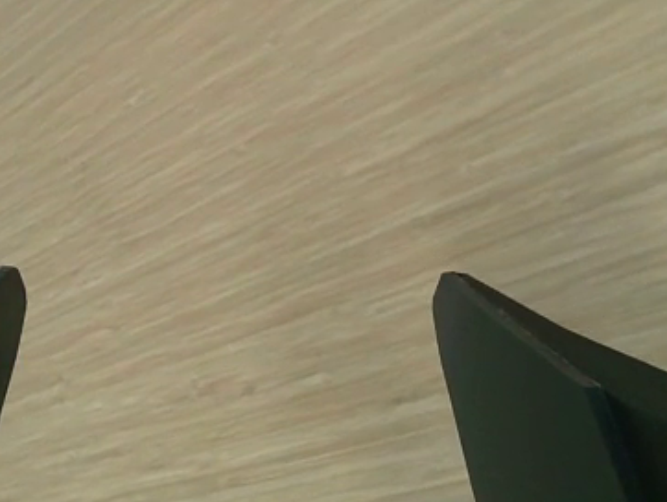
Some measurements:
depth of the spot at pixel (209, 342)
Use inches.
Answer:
around 14.8 inches
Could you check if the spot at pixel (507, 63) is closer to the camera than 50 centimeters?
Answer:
yes
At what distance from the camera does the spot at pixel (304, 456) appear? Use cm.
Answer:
around 33.8 centimeters
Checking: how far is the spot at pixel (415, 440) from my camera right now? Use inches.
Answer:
around 12.3 inches
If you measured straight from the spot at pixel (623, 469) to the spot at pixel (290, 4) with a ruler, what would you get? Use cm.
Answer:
around 34.1 centimeters
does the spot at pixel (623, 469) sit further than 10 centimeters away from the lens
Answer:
no
